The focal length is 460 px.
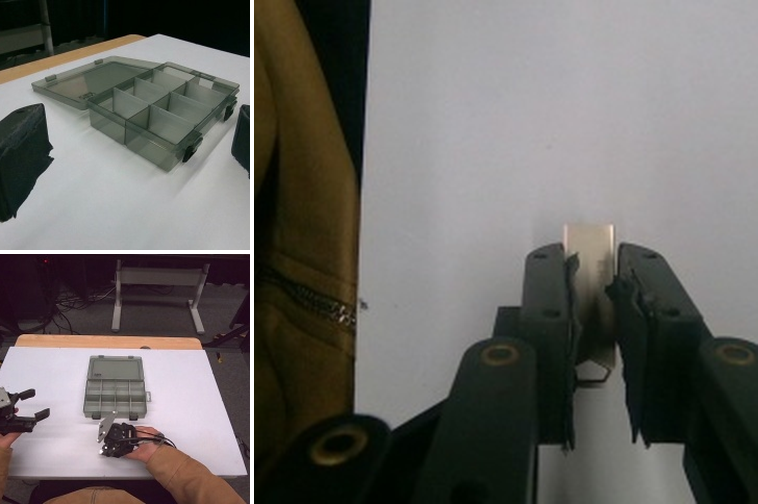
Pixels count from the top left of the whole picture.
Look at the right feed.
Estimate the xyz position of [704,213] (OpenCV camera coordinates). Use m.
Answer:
(0.054, -0.011, 0.120)

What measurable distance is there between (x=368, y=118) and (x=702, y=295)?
0.10 meters

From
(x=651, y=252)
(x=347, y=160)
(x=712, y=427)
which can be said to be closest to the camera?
(x=712, y=427)

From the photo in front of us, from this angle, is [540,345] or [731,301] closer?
[540,345]

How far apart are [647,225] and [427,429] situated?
8.1 cm

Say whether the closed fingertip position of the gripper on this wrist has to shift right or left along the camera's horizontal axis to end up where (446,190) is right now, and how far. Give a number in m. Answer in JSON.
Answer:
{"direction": "left", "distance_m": 0.037}

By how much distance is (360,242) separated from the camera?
12.9 cm

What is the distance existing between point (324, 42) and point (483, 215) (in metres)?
0.10

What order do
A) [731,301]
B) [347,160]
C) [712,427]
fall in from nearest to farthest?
1. [712,427]
2. [731,301]
3. [347,160]

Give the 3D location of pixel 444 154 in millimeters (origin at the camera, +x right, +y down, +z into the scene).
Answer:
(-17, -27, 130)

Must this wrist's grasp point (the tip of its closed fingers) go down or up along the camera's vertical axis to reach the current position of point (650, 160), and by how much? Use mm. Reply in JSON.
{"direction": "up", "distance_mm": 32}

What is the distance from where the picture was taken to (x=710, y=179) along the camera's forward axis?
121 millimetres

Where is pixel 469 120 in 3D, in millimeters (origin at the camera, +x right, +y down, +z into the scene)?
(-10, -37, 131)

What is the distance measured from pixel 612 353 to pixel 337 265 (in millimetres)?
110

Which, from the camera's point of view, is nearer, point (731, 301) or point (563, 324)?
point (563, 324)

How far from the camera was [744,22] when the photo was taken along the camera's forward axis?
0.418 ft

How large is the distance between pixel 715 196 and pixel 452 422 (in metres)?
0.10

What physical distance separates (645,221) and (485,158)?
0.156 feet

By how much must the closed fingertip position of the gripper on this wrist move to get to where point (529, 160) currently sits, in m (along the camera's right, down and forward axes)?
(-0.014, -0.032, 0.017)

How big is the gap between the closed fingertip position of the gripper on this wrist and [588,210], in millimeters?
22

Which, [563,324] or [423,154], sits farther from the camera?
[423,154]

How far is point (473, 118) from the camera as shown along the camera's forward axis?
13.1 cm

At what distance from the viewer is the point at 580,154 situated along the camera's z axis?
126 mm

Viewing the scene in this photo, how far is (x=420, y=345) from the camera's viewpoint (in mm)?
122

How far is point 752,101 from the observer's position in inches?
4.85

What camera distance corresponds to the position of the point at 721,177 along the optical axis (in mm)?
121

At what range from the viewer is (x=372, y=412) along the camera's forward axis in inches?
4.77
